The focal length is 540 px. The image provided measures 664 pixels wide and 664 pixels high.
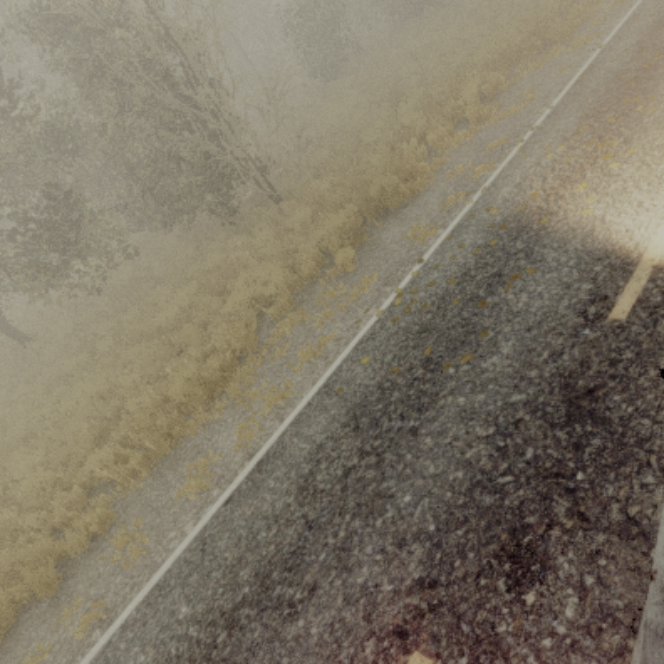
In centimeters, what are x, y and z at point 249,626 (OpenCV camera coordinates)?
(-72, 260, 456)

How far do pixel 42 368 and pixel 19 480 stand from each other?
5966mm

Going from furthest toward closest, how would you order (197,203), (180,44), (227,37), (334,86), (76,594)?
(227,37), (334,86), (197,203), (180,44), (76,594)

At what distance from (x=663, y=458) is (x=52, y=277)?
15.5m

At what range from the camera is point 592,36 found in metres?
12.3

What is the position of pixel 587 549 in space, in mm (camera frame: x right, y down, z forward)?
(1753, 1489, 3314)

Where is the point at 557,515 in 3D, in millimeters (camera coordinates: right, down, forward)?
(1668, 1359, 3636)

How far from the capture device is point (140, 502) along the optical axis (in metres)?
7.86

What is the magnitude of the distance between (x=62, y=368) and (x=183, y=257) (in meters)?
4.09

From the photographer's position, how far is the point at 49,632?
6.64m

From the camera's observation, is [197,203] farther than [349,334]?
Yes

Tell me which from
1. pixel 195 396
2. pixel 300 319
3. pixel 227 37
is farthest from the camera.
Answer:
pixel 227 37

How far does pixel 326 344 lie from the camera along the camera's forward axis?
327 inches

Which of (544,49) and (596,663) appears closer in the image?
(596,663)

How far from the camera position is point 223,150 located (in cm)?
1643

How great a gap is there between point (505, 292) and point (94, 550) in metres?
6.46

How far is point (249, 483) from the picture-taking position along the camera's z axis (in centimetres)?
638

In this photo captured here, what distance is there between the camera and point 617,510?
3.40 meters

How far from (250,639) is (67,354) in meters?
13.0

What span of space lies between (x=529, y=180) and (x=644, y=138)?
66.0 inches

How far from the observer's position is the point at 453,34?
2045 centimetres

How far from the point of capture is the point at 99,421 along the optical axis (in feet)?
33.8

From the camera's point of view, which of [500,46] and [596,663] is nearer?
[596,663]
